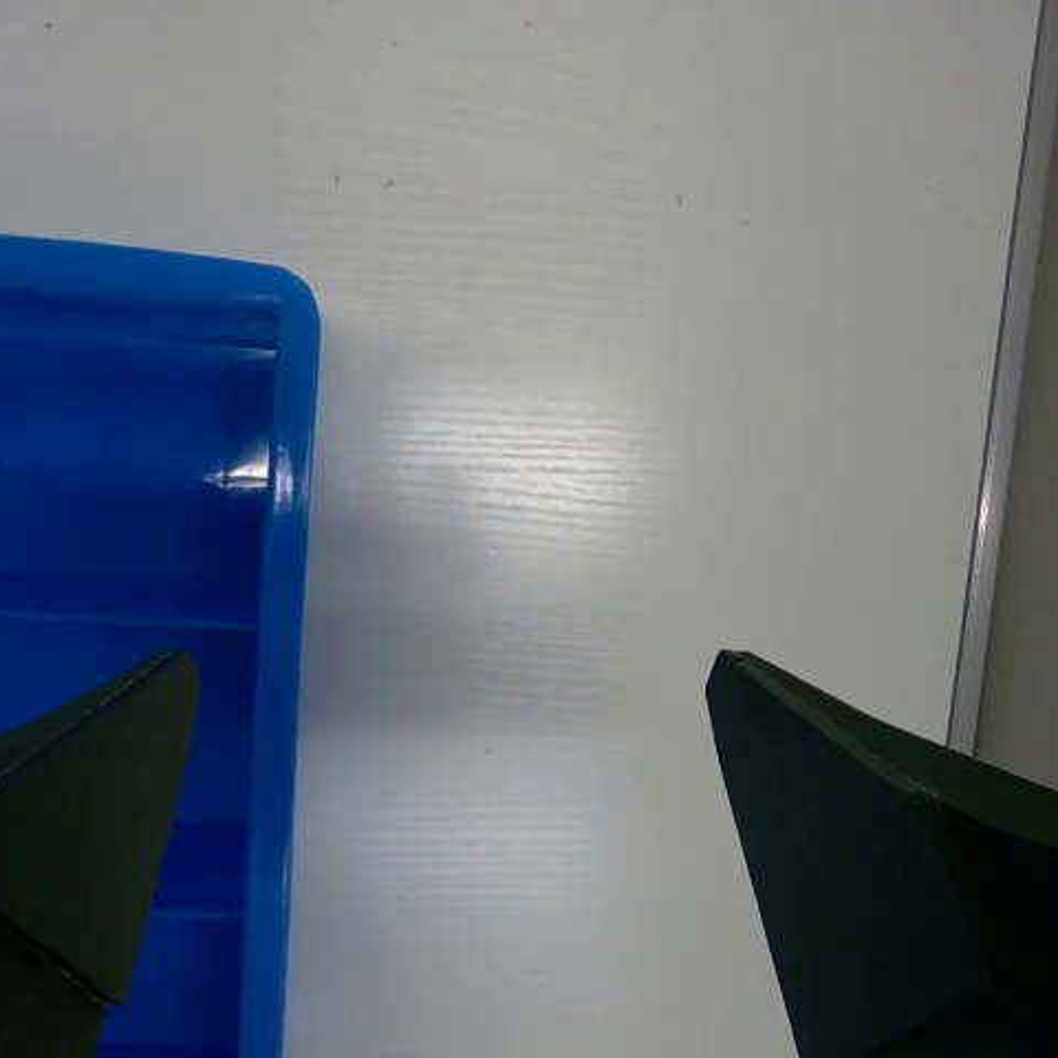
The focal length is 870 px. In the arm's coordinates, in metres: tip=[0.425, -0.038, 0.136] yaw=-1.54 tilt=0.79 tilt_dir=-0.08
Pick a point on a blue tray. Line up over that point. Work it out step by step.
Blue tray: pixel (31, 450)
Spot straight below the gripper: (404, 571)
Error right in the image ≈ -0.119 m
Error up in the image ≈ 0.042 m
Image right, in the arm's axes = (cos(yaw), sin(yaw)) = (cos(-1.54), sin(-1.54)) = (0.031, -1.000)
Image up, in the arm's axes = (-sin(yaw), cos(yaw)) = (1.000, 0.031)
Move = error right × image right + error up × image up = -0.119 × (0.031, -1.000) + 0.042 × (1.000, 0.031) = (0.038, 0.120) m
Target = tip + move = (0.425, -0.038) + (0.038, 0.120) = (0.463, 0.082) m
Distance to move = √(0.038² + 0.120²) = 0.126 m
Lined up to begin with (within 0.02 m)? 0.126 ≥ 0.02, so no
